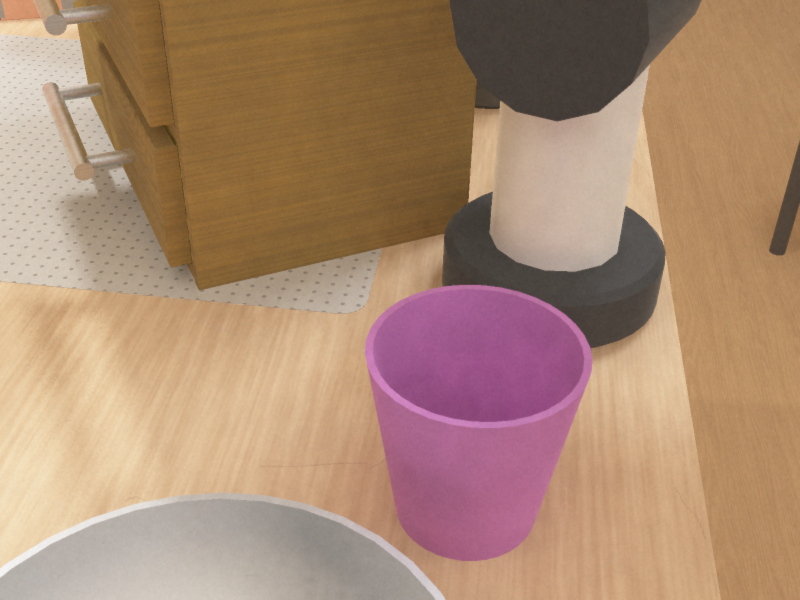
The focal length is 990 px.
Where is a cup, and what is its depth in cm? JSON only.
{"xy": [474, 378], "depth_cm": 42.3}
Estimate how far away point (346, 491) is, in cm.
42.6
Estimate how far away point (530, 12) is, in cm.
42.0
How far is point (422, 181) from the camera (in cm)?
56.7
